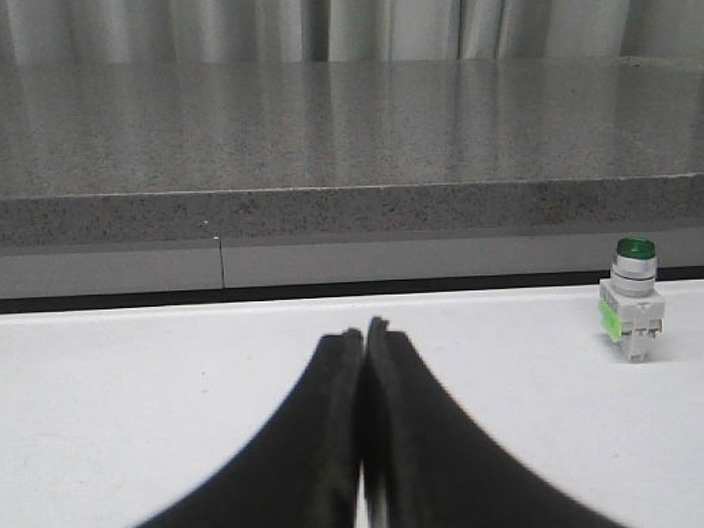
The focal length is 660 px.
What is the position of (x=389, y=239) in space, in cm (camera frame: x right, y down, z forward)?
(3.1, -2.0, 53.3)

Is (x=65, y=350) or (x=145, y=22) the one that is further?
(x=145, y=22)

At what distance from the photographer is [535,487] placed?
0.070 m

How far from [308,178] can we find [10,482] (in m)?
0.283

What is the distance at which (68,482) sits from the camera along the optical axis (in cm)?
36.9

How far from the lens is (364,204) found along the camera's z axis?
51.0 cm

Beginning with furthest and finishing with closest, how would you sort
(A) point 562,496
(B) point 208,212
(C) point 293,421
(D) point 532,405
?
1. (B) point 208,212
2. (D) point 532,405
3. (C) point 293,421
4. (A) point 562,496

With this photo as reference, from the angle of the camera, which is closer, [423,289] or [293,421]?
[293,421]

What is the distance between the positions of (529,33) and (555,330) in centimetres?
76.9

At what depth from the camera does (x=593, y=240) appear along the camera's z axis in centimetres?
55.1

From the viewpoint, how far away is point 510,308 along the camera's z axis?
20.74 inches

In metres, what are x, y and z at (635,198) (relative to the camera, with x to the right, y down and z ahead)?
(0.223, -0.051, 0.520)

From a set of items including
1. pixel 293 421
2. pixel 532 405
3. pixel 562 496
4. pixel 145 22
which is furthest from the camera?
pixel 145 22

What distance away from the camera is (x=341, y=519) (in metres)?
0.073

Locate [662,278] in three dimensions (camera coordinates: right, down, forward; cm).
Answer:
(26.6, 1.2, 57.1)

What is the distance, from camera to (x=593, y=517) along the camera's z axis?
64mm

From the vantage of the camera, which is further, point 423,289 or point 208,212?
point 423,289

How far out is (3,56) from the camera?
3.554 feet

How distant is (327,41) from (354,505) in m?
1.072

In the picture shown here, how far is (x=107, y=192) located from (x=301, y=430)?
45.6cm

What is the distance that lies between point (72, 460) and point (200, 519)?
1.178ft

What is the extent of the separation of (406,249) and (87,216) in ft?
0.805

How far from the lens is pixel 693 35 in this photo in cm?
114.4
